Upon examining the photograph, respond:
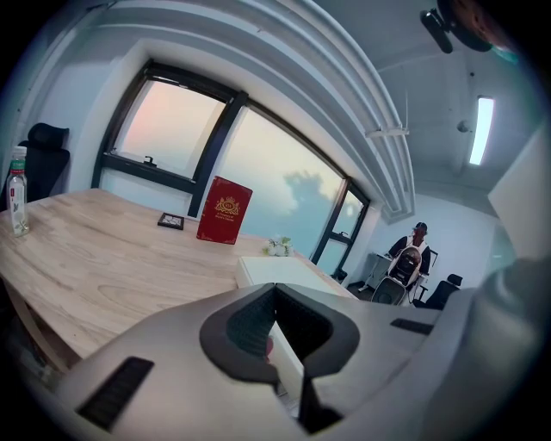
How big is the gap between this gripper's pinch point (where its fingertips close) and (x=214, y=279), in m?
0.295

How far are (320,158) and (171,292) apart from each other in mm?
1719

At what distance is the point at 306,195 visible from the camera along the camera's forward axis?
1540 mm

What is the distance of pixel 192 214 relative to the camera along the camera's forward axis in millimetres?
931

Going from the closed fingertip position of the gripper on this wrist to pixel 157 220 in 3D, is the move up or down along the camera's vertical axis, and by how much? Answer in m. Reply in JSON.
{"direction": "up", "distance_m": 0.056}

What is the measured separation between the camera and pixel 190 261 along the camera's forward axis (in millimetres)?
345

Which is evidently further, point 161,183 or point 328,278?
point 161,183

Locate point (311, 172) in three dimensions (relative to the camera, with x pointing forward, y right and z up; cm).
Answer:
(148.0, 43.0, 57.7)

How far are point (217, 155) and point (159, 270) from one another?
910 millimetres

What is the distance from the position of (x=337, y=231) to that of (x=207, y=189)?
193.5cm

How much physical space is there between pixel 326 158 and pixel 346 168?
31.3 cm

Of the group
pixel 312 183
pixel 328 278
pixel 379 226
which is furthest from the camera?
pixel 379 226

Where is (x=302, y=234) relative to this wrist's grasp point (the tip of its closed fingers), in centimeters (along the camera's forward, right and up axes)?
(156.5, 34.8, -13.2)

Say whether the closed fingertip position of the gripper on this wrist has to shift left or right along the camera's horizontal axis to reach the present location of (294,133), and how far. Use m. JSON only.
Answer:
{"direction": "right", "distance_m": 0.189}

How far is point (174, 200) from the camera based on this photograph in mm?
874

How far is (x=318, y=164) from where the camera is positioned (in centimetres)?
149.4

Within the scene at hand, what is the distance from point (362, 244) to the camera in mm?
2095

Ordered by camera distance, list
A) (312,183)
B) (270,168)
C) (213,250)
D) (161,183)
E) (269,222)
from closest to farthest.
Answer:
1. (213,250)
2. (161,183)
3. (270,168)
4. (269,222)
5. (312,183)

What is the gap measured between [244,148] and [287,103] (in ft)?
1.723

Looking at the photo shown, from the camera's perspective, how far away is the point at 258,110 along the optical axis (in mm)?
963

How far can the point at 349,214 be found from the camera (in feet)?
6.738

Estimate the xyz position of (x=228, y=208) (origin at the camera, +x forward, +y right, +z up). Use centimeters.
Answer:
(53.5, -20.0, 5.0)

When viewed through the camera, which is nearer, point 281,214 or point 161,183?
point 161,183

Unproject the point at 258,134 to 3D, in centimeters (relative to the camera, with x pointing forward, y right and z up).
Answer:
(108.1, -15.6, 80.3)

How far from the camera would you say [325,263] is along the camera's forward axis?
2080 millimetres

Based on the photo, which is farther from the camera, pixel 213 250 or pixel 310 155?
pixel 310 155

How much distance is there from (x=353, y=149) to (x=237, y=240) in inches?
60.20
